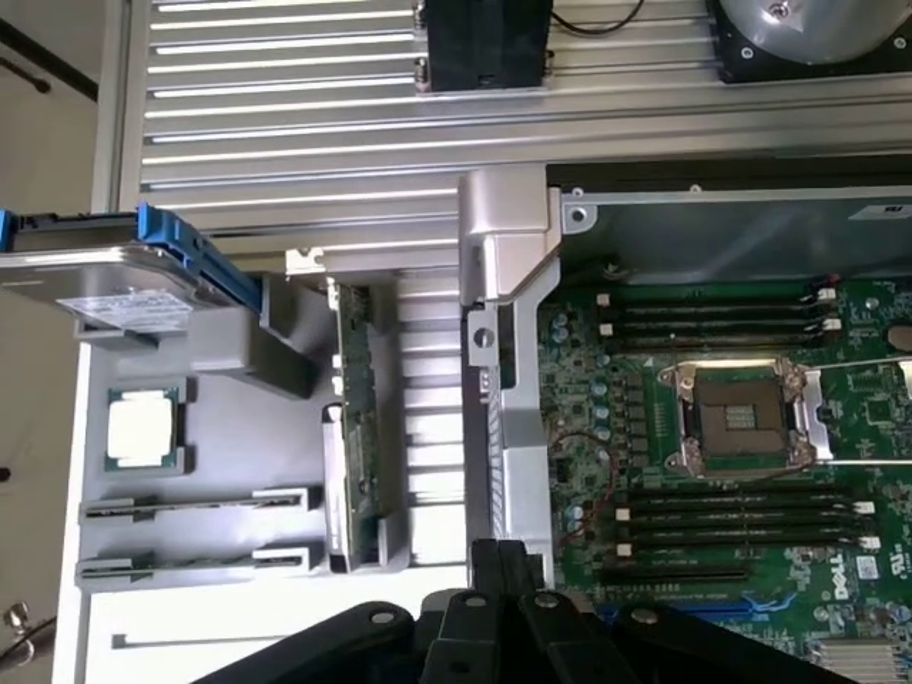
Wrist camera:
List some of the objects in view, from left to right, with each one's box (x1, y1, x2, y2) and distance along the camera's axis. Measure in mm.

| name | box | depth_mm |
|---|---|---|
| hard drive | [0, 205, 262, 333] | 268 |
| gray component tray | [80, 289, 336, 589] | 381 |
| CPU processor chip | [104, 380, 190, 477] | 370 |
| open computer chassis | [460, 155, 912, 681] | 366 |
| green motherboard | [539, 279, 912, 681] | 359 |
| CPU processor chip | [660, 359, 814, 480] | 364 |

